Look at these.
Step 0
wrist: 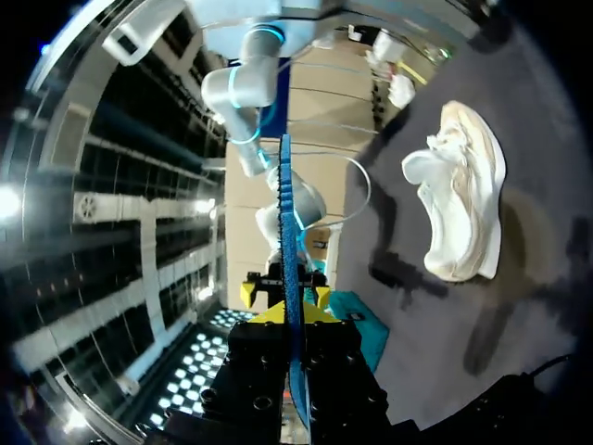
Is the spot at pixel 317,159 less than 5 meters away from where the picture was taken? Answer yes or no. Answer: yes
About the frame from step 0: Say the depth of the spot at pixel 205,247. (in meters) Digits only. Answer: 7.22
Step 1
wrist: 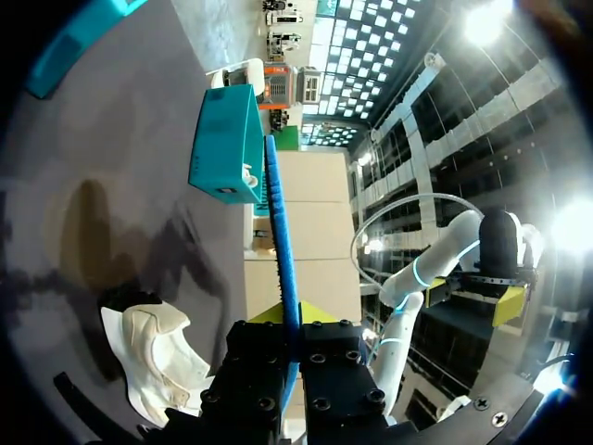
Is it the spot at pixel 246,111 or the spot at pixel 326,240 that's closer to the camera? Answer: spot at pixel 246,111
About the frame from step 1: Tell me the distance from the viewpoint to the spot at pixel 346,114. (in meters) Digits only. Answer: 7.28
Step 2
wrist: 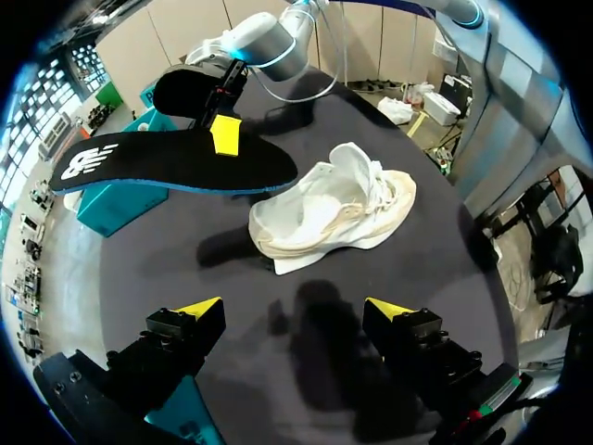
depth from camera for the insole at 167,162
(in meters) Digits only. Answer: 0.12
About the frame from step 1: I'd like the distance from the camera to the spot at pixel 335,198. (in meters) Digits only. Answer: 2.64
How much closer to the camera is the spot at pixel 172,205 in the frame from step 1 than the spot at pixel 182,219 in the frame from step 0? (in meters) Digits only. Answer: 5.48
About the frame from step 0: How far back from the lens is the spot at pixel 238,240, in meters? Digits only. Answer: 2.48
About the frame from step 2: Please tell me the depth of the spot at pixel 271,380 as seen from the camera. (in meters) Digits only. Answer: 0.23
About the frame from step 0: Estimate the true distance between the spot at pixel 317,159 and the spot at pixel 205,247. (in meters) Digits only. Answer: 6.53
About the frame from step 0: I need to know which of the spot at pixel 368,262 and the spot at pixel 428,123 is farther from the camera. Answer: spot at pixel 368,262
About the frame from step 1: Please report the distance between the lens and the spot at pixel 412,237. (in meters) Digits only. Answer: 5.35
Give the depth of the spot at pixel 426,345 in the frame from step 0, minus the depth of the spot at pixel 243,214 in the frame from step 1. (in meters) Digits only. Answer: -0.78
